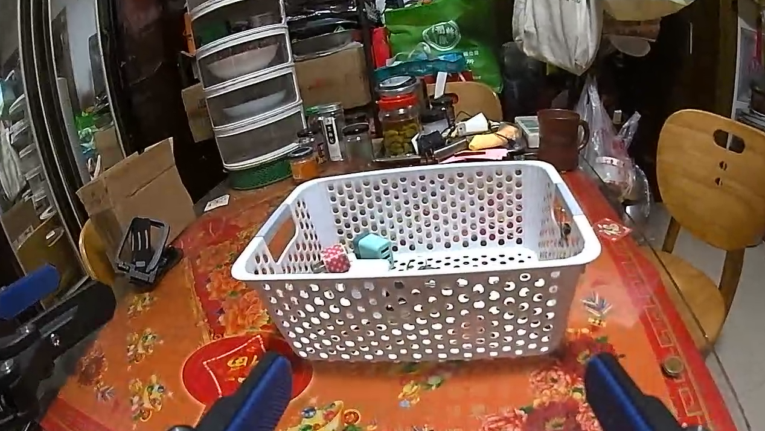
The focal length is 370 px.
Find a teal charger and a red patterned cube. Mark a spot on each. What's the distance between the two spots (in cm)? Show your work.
Teal charger: at (372, 248), depth ≈ 44.1 cm
Red patterned cube: at (334, 256), depth ≈ 41.8 cm
Offset across the image ≈ 4.2 cm
Depth offset = 44.1 - 41.8 = 2.3 cm
Straight-line distance = sqrt(offset across the image^2 + depth offset^2) = sqrt(4.2^2 + 2.3^2) = 4.8 cm
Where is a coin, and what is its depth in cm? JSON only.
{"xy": [671, 366], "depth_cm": 29.5}
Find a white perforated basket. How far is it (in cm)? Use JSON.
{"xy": [418, 314], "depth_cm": 29.2}
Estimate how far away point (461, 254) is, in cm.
47.9
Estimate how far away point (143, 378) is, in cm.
34.3
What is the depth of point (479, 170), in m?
0.44
